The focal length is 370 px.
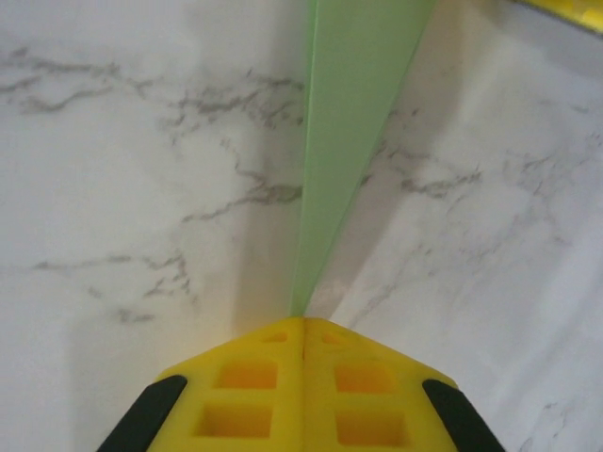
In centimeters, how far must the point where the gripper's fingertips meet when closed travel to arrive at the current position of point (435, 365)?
4.9

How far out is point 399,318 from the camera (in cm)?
10.6

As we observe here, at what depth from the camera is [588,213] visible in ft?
0.448

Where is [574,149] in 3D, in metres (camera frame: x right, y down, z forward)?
(0.096, -0.026, 0.127)

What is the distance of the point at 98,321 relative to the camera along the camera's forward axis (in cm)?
7.4

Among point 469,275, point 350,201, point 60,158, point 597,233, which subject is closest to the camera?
point 60,158

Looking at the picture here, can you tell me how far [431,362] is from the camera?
0.114 m

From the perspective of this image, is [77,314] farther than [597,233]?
No

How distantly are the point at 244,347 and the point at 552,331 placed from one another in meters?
0.127

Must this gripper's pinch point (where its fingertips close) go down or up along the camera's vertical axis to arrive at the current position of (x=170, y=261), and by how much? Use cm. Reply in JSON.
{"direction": "up", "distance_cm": 2.2}

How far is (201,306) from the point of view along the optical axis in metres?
0.082

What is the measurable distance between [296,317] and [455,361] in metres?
0.063

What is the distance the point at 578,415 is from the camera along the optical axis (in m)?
0.156

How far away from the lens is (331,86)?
0.088 meters

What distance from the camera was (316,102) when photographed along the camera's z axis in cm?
8.8

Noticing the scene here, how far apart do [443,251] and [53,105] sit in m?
0.102

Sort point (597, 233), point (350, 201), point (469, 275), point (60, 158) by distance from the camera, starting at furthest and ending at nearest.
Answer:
1. point (597, 233)
2. point (469, 275)
3. point (350, 201)
4. point (60, 158)

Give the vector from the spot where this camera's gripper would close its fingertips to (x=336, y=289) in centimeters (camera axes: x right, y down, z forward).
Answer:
(0.9, -1.3, 0.1)

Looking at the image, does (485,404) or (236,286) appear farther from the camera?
(485,404)

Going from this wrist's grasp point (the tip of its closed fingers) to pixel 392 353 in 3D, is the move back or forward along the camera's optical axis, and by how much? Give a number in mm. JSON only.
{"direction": "back", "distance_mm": 24}

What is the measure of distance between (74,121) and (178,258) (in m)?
0.032

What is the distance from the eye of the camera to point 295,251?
0.294 feet

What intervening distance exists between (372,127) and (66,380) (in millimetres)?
88

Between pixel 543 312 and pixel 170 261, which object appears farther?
pixel 543 312

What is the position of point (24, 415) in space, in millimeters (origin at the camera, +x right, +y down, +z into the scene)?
(-54, 37, 71)

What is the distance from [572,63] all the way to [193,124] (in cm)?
12.4

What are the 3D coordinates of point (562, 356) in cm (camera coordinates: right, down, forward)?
(10.4, 5.2, 14.4)
